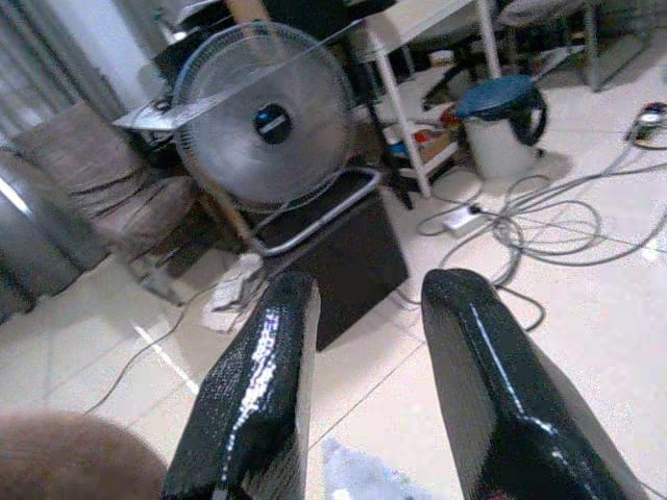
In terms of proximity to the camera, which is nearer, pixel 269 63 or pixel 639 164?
pixel 269 63

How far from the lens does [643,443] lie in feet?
2.438

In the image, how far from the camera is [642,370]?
83.0 cm

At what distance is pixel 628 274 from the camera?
99.1cm

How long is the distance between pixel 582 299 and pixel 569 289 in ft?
0.135

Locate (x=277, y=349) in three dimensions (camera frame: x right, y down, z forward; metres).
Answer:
(-0.009, 0.015, 0.066)

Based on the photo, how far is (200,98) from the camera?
3.259ft

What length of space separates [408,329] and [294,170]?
509 mm

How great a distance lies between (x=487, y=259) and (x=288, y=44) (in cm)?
77.8

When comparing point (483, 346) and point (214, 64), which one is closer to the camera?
point (483, 346)

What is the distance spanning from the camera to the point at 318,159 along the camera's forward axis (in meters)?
1.090

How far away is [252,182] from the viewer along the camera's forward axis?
104.7 centimetres

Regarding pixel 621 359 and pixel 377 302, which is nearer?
pixel 621 359

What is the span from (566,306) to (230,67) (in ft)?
3.193

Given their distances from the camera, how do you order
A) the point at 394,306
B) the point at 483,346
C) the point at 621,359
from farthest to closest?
the point at 394,306, the point at 621,359, the point at 483,346

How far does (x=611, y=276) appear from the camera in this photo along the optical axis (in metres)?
1.004

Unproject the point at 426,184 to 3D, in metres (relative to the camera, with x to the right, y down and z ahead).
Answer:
(0.326, -0.238, 1.539)

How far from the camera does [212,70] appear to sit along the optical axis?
0.997 metres

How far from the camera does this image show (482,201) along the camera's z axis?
1414 millimetres

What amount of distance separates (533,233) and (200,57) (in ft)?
3.232

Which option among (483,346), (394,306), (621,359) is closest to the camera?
(483,346)

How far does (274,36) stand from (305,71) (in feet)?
0.350

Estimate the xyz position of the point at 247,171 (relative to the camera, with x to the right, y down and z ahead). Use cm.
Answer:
(-21.7, -19.3, 103.1)
